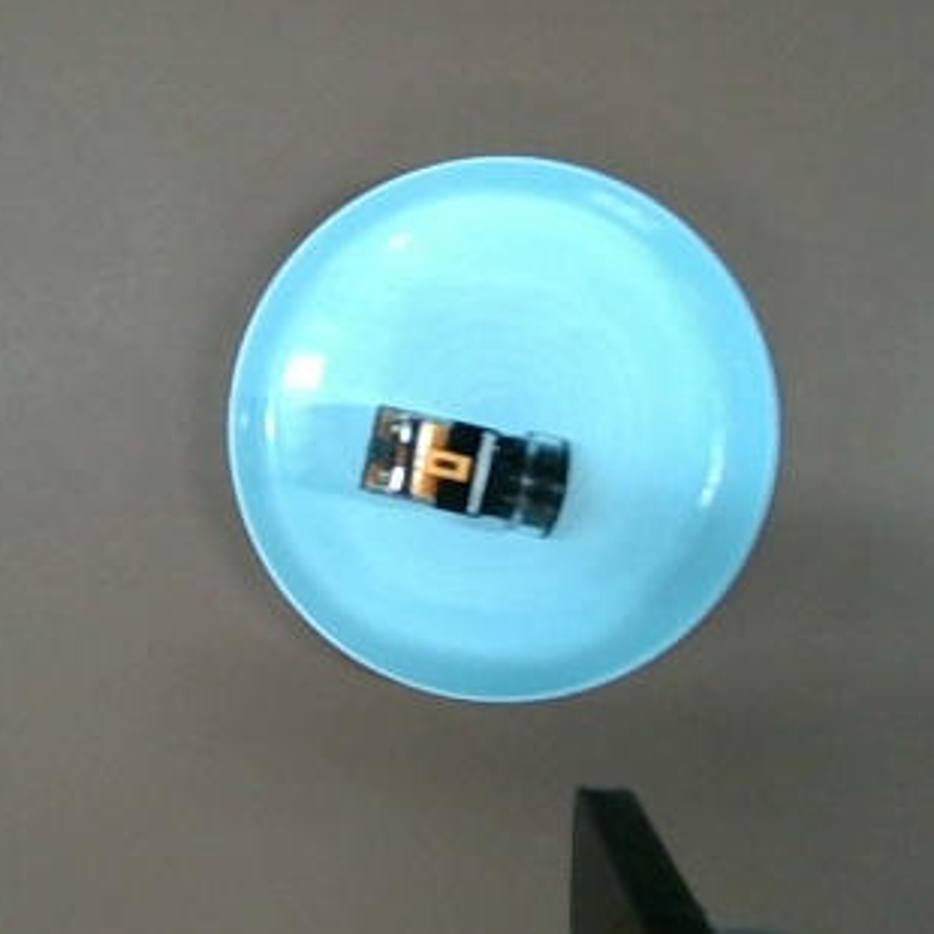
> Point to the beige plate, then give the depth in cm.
No beige plate visible
> Edge to edge, how wide is the blue plate near 507,429? Round it.
~19 centimetres
